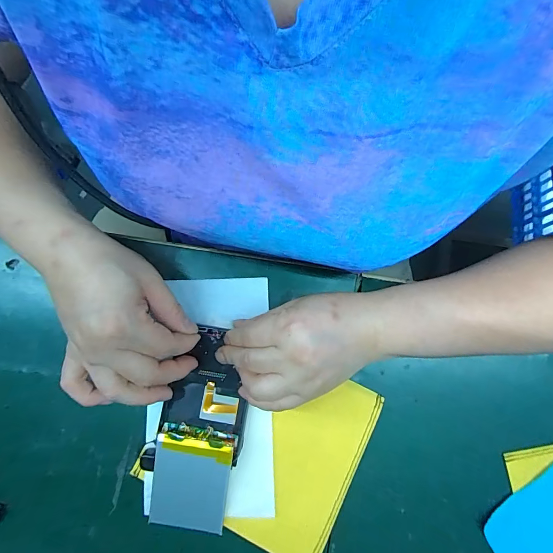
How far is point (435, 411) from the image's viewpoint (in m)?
0.297

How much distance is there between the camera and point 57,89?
180 millimetres

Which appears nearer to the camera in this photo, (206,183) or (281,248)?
(206,183)

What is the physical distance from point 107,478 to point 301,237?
0.266 m

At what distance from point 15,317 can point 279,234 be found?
0.877 feet

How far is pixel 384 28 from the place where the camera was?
131 mm

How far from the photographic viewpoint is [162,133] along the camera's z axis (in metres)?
0.187

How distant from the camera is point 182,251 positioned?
0.322 meters

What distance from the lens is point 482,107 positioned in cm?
14.7

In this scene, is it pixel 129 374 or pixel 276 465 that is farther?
pixel 276 465

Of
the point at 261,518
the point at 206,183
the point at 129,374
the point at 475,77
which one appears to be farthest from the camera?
the point at 261,518

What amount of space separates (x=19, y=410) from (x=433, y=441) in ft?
1.205

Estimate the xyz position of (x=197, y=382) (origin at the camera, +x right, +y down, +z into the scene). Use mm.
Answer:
(-70, 94, 294)

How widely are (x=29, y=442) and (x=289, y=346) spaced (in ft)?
0.832

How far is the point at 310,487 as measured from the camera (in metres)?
0.280

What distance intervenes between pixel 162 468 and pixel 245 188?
0.764ft

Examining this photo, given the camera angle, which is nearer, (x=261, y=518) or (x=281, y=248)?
(x=281, y=248)

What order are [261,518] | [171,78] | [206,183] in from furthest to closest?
[261,518] → [206,183] → [171,78]

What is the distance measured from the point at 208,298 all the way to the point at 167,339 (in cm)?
7.3

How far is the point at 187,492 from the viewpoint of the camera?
274mm

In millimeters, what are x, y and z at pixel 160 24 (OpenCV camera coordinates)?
(-50, -110, 145)

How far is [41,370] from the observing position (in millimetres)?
302

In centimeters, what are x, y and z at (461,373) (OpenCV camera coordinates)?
(16.8, 8.9, 30.3)
